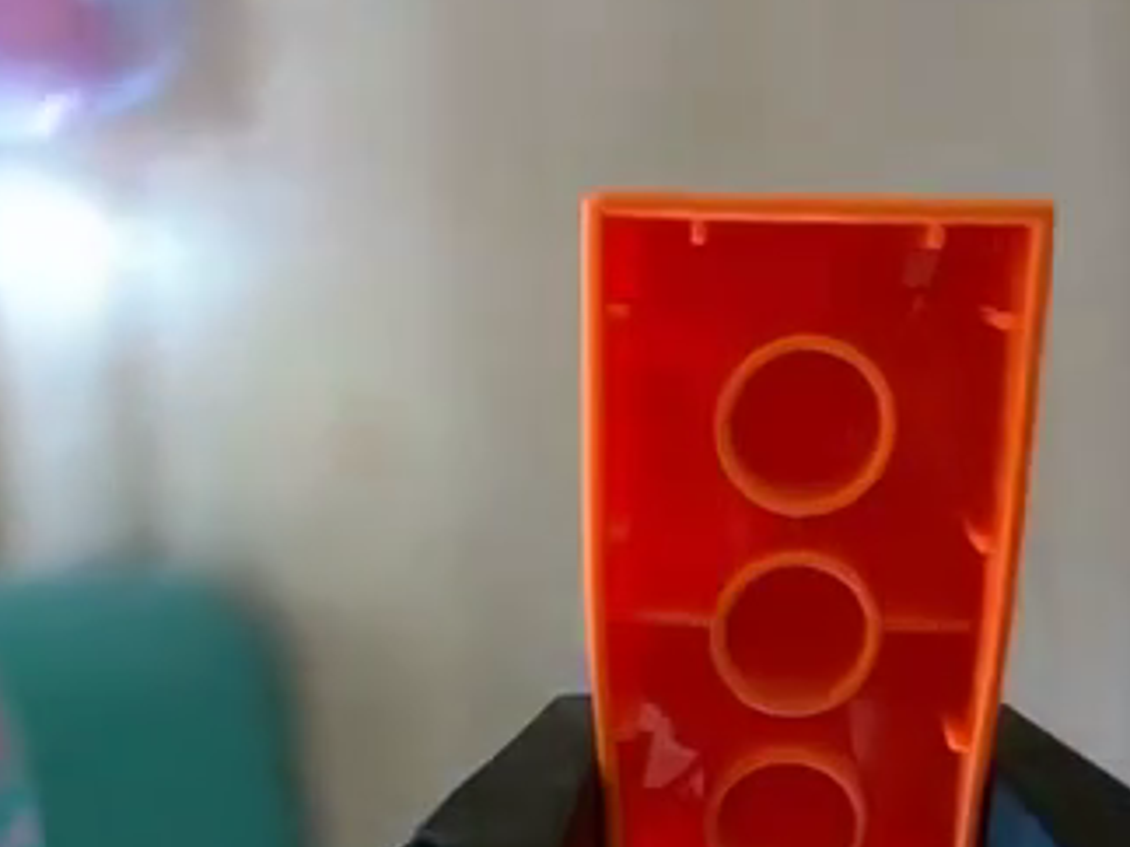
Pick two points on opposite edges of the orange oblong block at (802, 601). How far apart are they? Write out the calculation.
Actual size ≈ 3.2 cm
Edges: (590, 596), (1009, 607)
Size in the image = sqrt((1009 - 590)^2 + (607 - 596)^2) = 419 px
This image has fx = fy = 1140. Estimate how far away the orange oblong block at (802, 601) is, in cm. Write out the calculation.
Distance from the camera = focal length * actual size / size in the image = 1140 * 3.2 / 419 = 8.7 cm
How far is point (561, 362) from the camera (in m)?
0.226
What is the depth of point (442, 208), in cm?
23.3
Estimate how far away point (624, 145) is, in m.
0.213
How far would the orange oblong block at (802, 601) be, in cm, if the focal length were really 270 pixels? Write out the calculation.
Distance from the camera = focal length * actual size / size in the image = 270 * 3.2 / 419 = 2.1 cm
